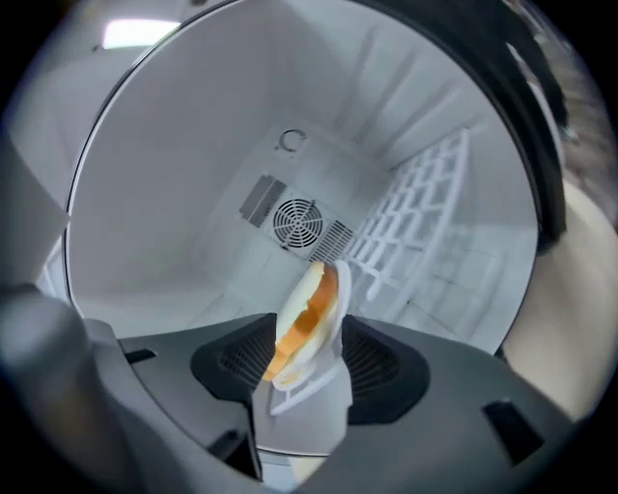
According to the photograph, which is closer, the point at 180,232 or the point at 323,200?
the point at 180,232

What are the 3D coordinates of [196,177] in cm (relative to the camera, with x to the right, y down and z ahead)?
(-14.2, -8.7, 14.8)

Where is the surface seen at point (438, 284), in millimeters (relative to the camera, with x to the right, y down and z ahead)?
(227, 67, 201)

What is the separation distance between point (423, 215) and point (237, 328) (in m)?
0.16

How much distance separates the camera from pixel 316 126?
218 millimetres

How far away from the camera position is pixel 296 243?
24.0 cm

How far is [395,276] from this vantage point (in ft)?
0.34

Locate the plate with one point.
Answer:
[343, 288]

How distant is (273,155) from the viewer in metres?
0.23

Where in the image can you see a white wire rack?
[415,217]

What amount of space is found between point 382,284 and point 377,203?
0.17 m

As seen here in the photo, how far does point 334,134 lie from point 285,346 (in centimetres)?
31.2

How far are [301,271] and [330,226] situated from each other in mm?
93

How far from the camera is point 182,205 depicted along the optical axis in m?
0.15

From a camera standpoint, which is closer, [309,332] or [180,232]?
[309,332]

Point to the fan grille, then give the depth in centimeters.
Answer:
(296, 224), 23.2 centimeters

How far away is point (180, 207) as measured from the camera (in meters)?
0.15

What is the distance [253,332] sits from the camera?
3.02 inches

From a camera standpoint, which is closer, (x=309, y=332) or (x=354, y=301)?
(x=309, y=332)

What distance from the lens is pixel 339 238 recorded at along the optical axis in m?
0.25
